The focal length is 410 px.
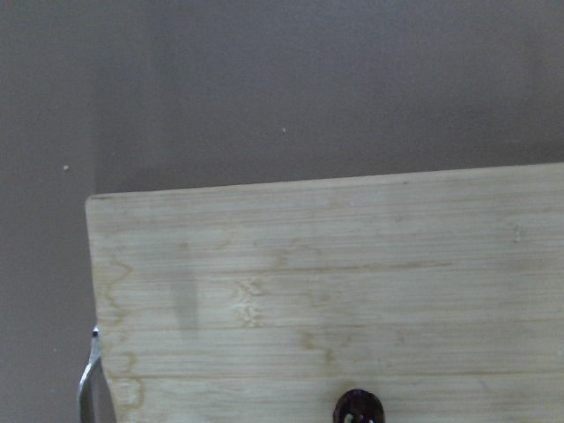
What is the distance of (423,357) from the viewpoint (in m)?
0.176

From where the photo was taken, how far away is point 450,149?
182 mm

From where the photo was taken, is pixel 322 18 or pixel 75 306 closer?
pixel 322 18

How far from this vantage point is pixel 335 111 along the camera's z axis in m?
0.186

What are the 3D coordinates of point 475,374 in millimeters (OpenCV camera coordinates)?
(83, 71, 175)

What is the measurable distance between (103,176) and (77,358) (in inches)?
3.73

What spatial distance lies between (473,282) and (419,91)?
0.283 ft

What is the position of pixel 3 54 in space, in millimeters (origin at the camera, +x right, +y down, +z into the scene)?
(-139, -78, 201)

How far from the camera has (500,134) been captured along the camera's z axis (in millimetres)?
179

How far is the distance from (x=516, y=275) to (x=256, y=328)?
113mm

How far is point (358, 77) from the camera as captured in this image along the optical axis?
0.603ft

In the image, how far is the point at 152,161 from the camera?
197 mm

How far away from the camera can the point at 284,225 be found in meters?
0.176

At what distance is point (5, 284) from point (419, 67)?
230mm

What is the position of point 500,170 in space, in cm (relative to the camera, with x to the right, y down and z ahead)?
(8.8, -1.6, 16.5)

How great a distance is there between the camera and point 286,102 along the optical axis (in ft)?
0.617

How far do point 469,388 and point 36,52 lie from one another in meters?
0.255

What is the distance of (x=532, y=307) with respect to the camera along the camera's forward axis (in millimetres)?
170

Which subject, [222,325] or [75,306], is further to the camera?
[75,306]

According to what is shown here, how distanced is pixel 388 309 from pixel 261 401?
7.1 centimetres
